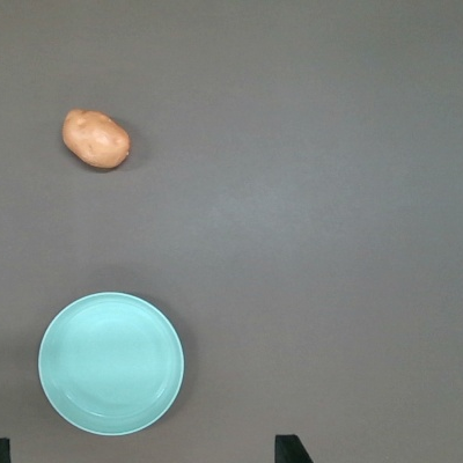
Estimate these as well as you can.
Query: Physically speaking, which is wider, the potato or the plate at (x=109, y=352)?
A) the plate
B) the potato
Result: A)
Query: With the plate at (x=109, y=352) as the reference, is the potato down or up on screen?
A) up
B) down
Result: A)
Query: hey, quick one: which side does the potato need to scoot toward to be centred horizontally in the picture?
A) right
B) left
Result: A)
